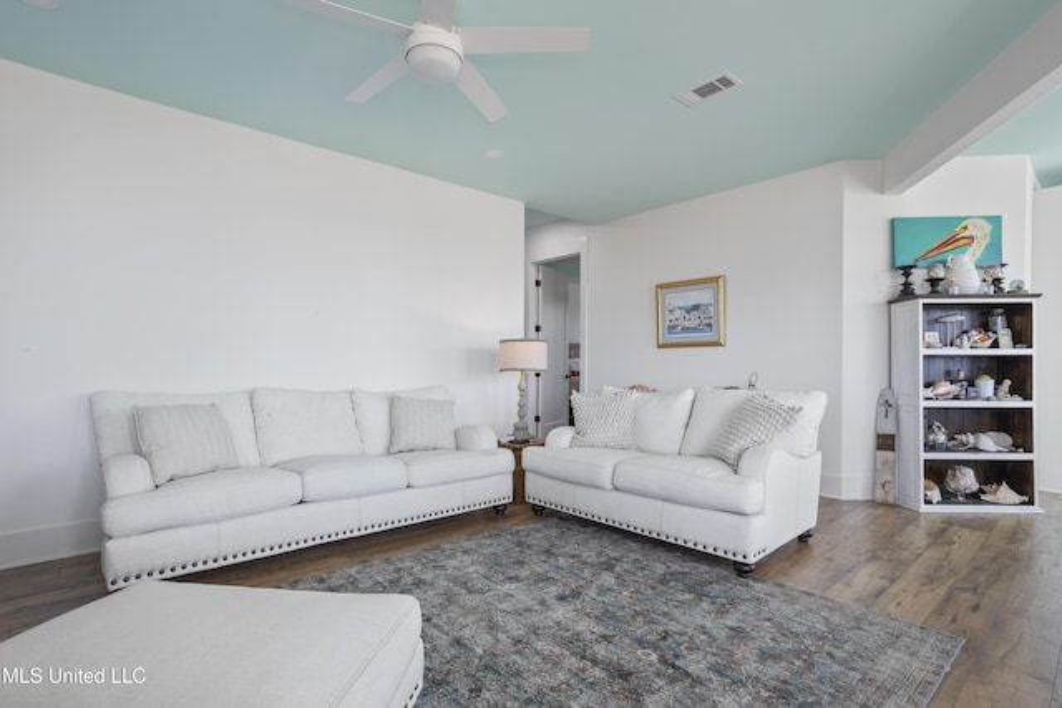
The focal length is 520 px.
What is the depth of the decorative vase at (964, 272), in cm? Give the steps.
Endpoints: (964, 254), (964, 295)
Physical size ~ 30.2 cm
Apparent size = 295 - 254 = 41 px
Distance = focal length * physical size / apparent size = 520 * 30.2 / 41 = 383.0 cm
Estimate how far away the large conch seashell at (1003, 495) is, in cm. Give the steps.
Endpoints: (979, 496), (1028, 496)
Physical size ~ 35.6 cm
Apparent size = 1028 - 979 = 49 px
Distance = focal length * physical size / apparent size = 520 * 35.6 / 49 = 377.8 cm
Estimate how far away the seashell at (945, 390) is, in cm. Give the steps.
Endpoints: (925, 390), (961, 389)
Physical size ~ 27.1 cm
Apparent size = sqrt((961 - 925)**2 + (390 - 389)**2) = 36 px
Distance = focal length * physical size / apparent size = 520 * 27.1 / 36 = 391.4 cm
